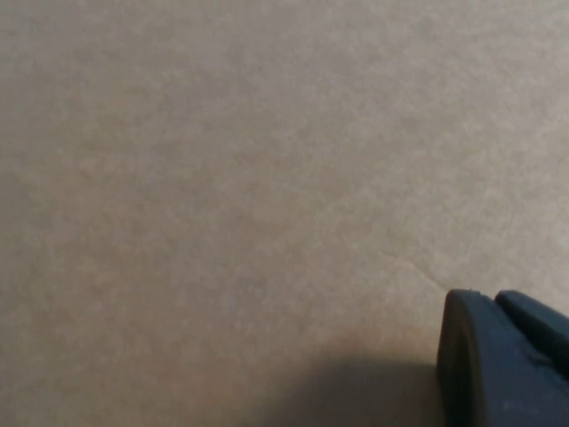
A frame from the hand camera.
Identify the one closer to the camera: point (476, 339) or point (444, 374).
Point (476, 339).
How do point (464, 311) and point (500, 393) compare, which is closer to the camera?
Point (500, 393).
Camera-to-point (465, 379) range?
3.9 inches.
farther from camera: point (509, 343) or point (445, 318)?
Point (445, 318).
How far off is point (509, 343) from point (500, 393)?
0.7 inches.
